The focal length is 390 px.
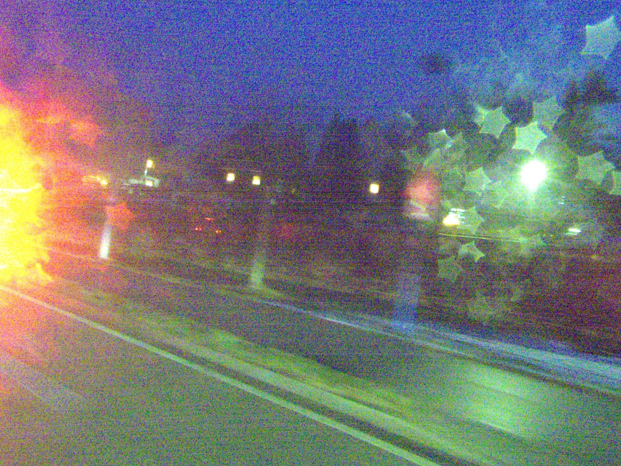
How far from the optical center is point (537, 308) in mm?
13865

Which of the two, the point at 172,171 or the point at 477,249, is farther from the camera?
the point at 172,171

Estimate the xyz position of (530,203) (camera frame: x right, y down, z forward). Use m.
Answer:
(20.96, -2.70, 36.63)

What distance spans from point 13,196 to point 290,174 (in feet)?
67.2

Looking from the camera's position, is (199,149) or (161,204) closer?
(199,149)

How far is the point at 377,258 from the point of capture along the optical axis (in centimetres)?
1626

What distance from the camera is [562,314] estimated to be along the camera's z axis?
13601 mm

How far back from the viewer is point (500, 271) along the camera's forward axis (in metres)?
14.6

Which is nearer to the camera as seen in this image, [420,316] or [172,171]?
[420,316]

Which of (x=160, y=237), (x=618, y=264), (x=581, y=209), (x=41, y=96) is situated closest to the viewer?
(x=41, y=96)

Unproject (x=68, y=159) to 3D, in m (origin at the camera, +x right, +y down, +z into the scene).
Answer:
(-7.05, -2.07, 11.98)

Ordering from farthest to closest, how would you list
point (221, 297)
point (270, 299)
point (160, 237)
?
point (160, 237) > point (270, 299) > point (221, 297)

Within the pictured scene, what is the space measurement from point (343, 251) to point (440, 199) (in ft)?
31.2

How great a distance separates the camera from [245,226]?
18704 millimetres

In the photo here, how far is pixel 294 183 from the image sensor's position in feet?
37.7

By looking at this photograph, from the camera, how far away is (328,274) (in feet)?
55.4

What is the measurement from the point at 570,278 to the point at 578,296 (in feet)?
2.15

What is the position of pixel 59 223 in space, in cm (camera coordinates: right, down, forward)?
(-1365, -47, 2229)

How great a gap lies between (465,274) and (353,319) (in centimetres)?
772

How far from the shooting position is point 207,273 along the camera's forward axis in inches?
612

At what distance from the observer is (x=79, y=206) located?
22186 millimetres

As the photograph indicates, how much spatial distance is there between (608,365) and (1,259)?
14.1 m

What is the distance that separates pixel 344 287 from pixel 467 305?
4930 mm
